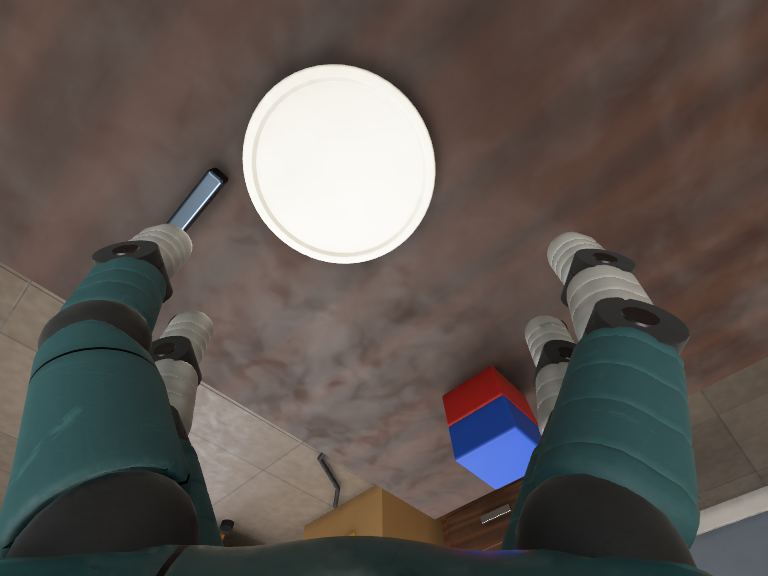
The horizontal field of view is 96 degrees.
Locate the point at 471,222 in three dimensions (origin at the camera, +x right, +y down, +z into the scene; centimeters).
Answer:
(5.3, -4.0, 21.1)

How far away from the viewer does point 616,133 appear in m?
0.187

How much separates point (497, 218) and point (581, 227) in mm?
53

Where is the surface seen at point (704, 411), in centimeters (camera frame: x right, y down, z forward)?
(144.6, 55.7, 155.6)

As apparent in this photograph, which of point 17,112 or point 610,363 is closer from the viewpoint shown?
point 610,363

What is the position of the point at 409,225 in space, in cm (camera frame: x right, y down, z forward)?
(1.5, -3.7, 20.2)

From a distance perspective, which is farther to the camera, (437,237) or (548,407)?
(437,237)

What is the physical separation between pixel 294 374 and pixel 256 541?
2.426 meters

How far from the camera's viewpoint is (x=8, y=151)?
0.614 ft

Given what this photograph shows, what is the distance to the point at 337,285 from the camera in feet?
0.759

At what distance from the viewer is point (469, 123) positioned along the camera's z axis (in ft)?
0.602

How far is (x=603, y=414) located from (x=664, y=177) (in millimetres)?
213

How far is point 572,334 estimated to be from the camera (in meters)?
0.255

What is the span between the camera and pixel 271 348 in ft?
0.845

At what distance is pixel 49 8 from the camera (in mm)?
157

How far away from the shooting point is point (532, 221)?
0.692ft

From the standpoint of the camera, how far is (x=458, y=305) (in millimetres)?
241

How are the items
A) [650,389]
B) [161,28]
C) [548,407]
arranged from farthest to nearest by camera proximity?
[161,28]
[548,407]
[650,389]

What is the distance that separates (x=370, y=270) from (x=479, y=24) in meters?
0.140

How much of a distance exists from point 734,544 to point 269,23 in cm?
292.2

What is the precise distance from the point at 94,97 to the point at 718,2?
11.97 inches

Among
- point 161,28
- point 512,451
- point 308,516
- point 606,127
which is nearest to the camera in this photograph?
point 161,28
